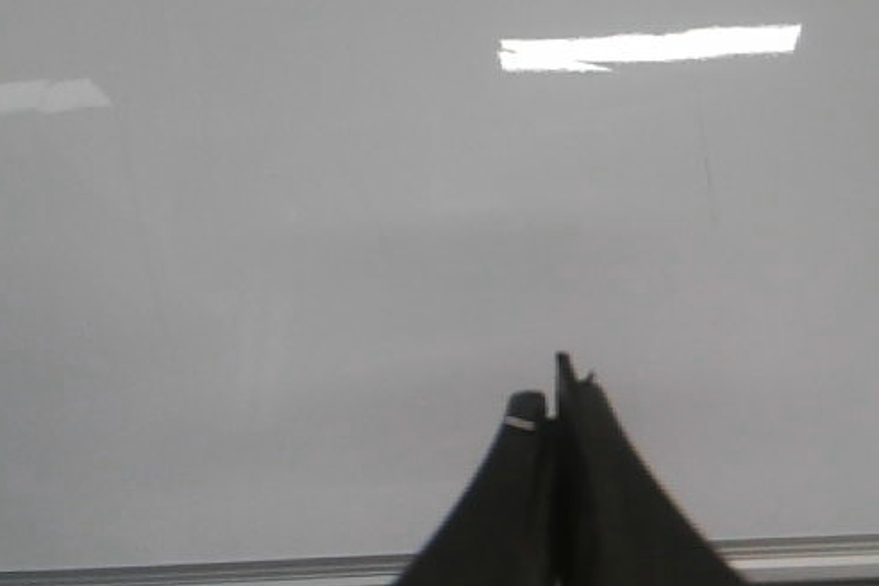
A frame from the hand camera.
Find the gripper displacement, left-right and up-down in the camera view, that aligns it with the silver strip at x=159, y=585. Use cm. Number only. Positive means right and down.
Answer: [-16.7, +20.7]
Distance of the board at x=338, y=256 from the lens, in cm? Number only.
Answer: 35.5
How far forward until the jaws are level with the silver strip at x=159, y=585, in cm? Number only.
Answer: 19.7
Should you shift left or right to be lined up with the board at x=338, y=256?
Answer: left
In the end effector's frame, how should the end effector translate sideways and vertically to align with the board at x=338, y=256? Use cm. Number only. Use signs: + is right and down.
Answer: [-8.8, +6.9]
